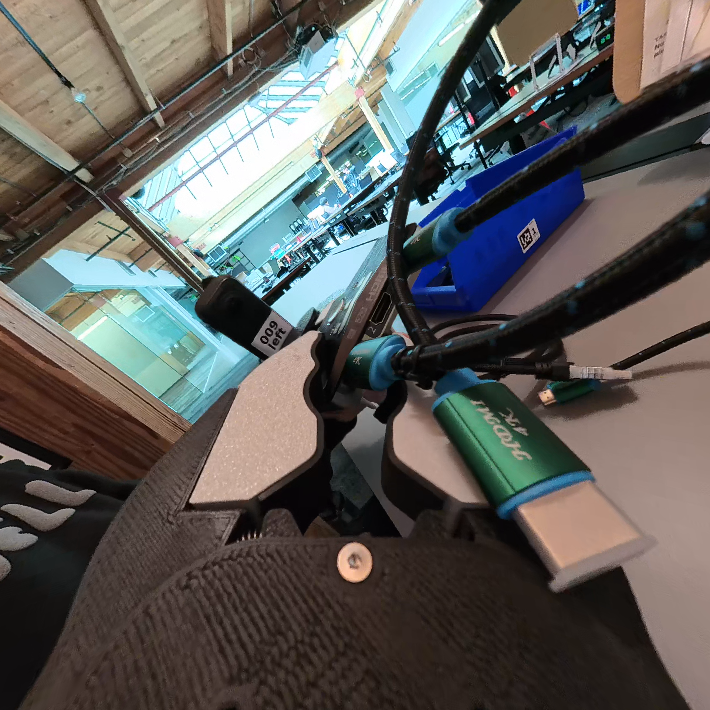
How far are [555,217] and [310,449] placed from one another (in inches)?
20.75

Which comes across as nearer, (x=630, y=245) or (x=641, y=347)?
(x=641, y=347)

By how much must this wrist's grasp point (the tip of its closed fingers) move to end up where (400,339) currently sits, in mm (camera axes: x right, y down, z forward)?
(15, 3, -45)

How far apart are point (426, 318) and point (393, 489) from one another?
444 millimetres

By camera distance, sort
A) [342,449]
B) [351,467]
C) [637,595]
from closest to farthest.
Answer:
[637,595] < [351,467] < [342,449]

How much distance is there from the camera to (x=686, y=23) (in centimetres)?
30.1

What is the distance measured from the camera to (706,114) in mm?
426

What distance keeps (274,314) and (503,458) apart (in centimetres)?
25.0

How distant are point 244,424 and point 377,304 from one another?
2.85 inches

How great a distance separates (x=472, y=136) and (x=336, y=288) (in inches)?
71.69

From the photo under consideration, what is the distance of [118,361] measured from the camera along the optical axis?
14.748ft

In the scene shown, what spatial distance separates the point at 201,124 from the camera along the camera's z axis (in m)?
4.355

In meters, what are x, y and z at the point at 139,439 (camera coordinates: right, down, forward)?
(-0.485, 0.191, 0.671)

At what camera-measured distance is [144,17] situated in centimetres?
302.7

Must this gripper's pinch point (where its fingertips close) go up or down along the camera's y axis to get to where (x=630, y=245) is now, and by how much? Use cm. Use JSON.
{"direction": "up", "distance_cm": 11.2}

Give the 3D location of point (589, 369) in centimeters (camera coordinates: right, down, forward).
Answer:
(17.4, 1.1, 22.2)

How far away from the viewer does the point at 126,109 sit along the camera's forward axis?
12.512 ft

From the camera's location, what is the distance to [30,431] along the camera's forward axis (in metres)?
0.598

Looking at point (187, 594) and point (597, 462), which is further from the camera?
point (597, 462)

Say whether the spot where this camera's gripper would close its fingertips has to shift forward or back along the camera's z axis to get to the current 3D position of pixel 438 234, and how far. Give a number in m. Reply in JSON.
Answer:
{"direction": "back", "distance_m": 0.041}

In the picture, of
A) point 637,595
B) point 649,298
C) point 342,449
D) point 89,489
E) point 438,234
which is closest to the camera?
point 438,234

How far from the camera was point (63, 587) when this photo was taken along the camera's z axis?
0.701 feet

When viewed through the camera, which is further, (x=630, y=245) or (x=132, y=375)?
(x=132, y=375)

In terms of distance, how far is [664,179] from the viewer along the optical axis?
37.4cm

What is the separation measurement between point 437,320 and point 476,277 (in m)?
0.092

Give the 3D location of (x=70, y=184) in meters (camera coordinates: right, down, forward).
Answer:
(-3.767, -2.254, 3.944)

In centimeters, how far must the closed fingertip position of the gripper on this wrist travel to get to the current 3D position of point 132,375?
554.5
